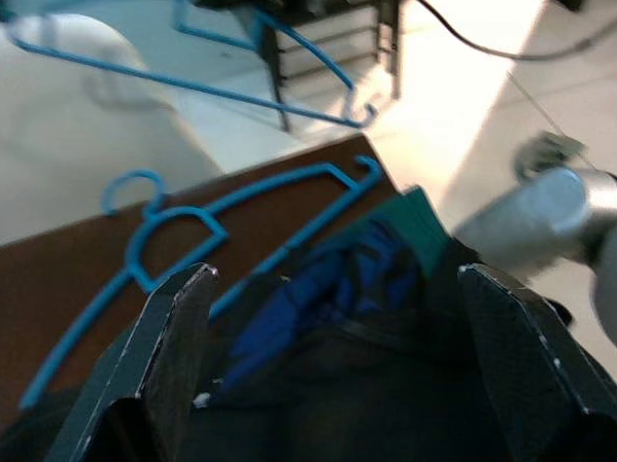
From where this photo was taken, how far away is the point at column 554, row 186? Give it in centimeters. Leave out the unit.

34.7

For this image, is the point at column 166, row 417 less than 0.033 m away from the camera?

no

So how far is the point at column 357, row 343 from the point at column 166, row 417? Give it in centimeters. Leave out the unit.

15.9

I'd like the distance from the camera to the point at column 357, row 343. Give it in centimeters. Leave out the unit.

22.2

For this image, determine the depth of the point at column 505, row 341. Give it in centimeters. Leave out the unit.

8.8

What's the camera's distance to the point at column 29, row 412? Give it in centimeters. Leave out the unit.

24.4

